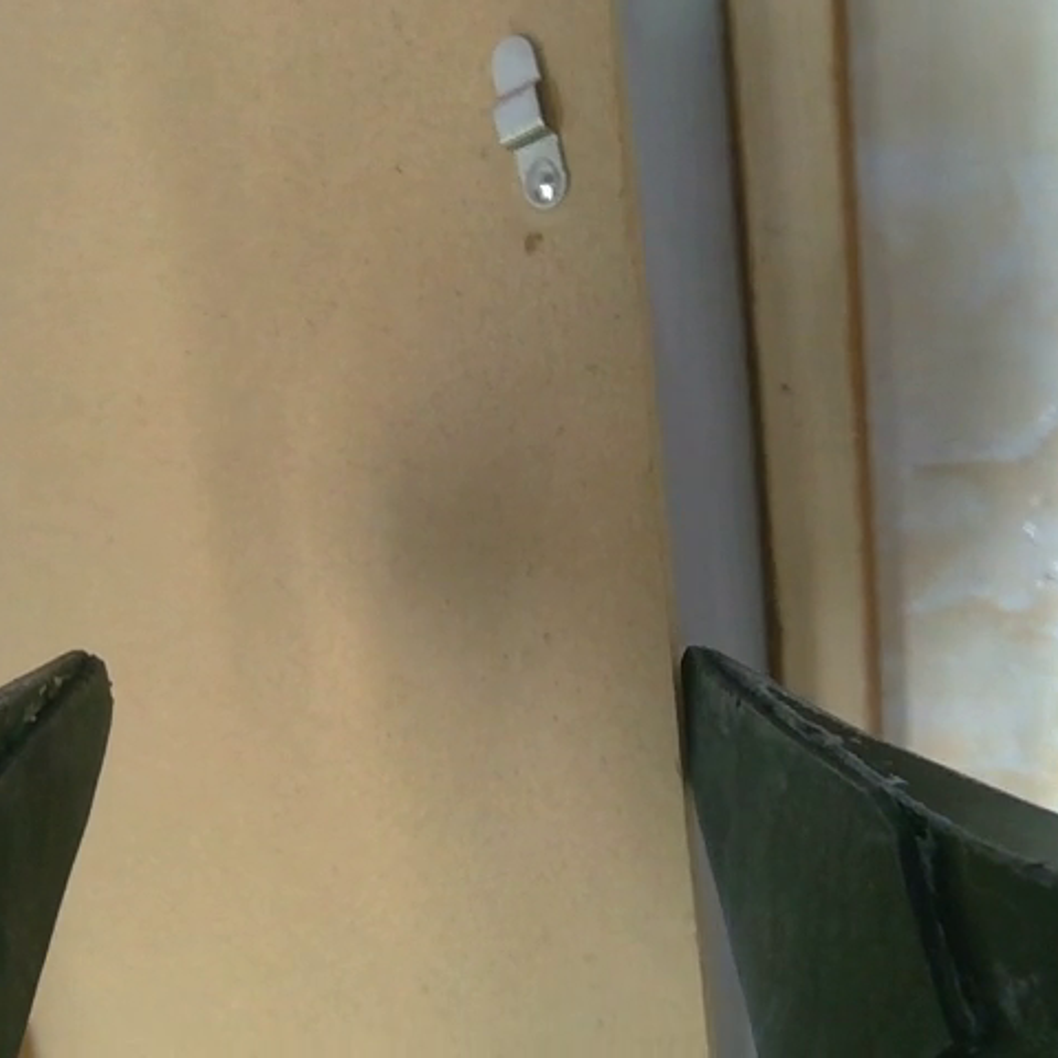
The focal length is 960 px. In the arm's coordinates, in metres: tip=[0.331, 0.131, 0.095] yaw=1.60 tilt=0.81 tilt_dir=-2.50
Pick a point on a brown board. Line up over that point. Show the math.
Brown board: at (250, 362)
Where the gripper would land: (527, 586)
Gap right in the picture ≈ -0.073 m
Gap up in the picture ≈ 0.041 m
Picture right, in the arm's axes = (cos(yaw), sin(yaw)) = (cos(1.60), sin(1.60)) = (-0.029, 1.000)
Picture up, in the arm's axes = (-sin(yaw), cos(yaw)) = (-1.000, -0.029)
Move = gap right × picture right + gap up × picture up = -0.073 × (-0.029, 1.000) + 0.041 × (-1.000, -0.029) = (-0.039, -0.074) m
Goal = tip + move = (0.331, 0.131) + (-0.039, -0.074) = (0.292, 0.057) m
Length of the move = √((-0.039)² + (-0.074)²) = 0.084 m
Lined up to begin with (within 0.02 m)? 0.084 ≥ 0.02, so no
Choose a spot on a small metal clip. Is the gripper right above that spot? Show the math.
Small metal clip: at (523, 133)
Where the gripper would land: (527, 586)
Gap right in the picture ≈ -0.002 m
Gap up in the picture ≈ 0.084 m
Picture right, in the arm's axes = (cos(yaw), sin(yaw)) = (cos(1.60), sin(1.60)) = (-0.029, 1.000)
Picture up, in the arm's axes = (-sin(yaw), cos(yaw)) = (-1.000, -0.029)
Move = gap right × picture right + gap up × picture up = -0.002 × (-0.029, 1.000) + 0.084 × (-1.000, -0.029) = (-0.084, -0.004) m
Goal = tip + move = (0.331, 0.131) + (-0.084, -0.004) = (0.247, 0.127) m
Length of the move = √((-0.084)² + (-0.004)²) = 0.084 m
Lined up (within 0.02 m)? 0.084 ≥ 0.02, so no
